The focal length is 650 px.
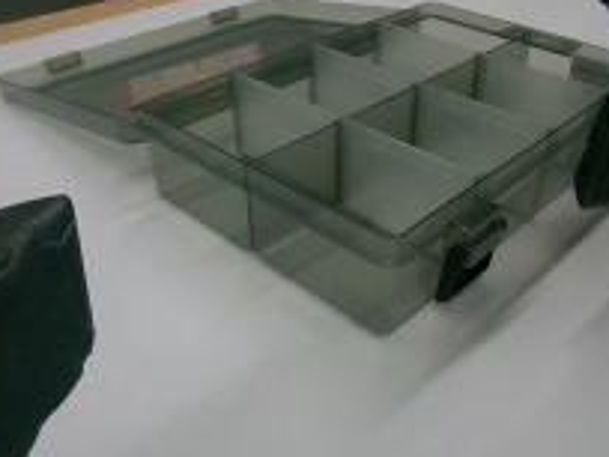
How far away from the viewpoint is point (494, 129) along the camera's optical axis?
259 mm

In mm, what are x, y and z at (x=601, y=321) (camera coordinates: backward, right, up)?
(-214, 102, -32)

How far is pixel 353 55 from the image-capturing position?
333 mm

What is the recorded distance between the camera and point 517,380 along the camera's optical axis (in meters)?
0.194

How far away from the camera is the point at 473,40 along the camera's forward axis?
0.344 meters

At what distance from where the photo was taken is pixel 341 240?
0.195m

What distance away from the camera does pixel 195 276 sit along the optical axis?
0.240m

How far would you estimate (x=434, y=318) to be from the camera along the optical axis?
8.60 inches

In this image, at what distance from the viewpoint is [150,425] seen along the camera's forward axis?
18.6 centimetres

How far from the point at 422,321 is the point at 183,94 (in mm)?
138

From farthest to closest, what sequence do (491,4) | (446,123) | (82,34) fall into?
1. (491,4)
2. (82,34)
3. (446,123)

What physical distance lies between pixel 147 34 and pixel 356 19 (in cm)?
14.3

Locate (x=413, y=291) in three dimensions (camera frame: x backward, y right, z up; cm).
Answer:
(-21.1, 3.6, -2.1)

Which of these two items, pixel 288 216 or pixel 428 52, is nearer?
pixel 288 216

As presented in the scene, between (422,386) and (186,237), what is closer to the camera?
(422,386)

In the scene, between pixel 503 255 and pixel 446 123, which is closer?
pixel 503 255

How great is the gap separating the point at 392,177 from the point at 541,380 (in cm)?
9.0

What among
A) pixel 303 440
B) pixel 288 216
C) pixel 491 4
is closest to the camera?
pixel 303 440

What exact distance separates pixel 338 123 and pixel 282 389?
4.16 inches

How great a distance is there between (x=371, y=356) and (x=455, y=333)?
0.030 meters

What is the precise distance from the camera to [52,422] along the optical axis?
0.189 m

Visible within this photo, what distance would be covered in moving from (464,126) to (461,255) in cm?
8.5

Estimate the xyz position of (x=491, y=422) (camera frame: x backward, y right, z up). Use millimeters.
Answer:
(-182, 54, -56)
